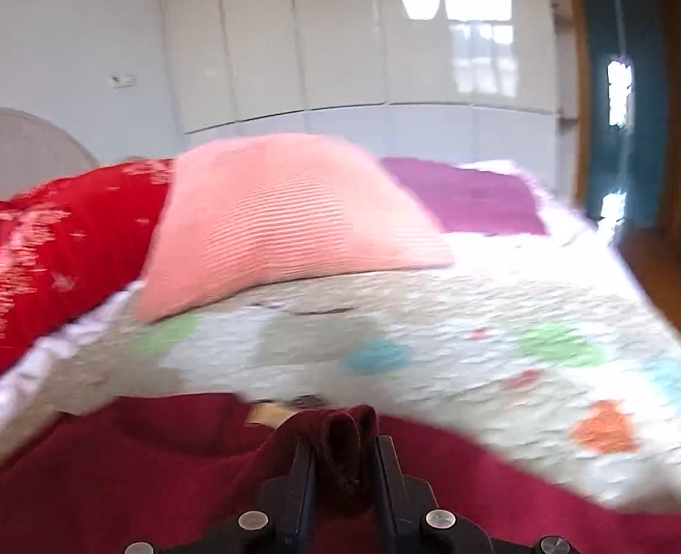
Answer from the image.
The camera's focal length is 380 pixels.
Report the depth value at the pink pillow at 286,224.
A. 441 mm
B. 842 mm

A.

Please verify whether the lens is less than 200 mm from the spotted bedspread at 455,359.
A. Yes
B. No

B.

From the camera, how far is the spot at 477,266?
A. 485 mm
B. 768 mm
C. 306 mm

A.

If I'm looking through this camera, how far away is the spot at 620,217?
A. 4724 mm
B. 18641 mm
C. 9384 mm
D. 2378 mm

D.

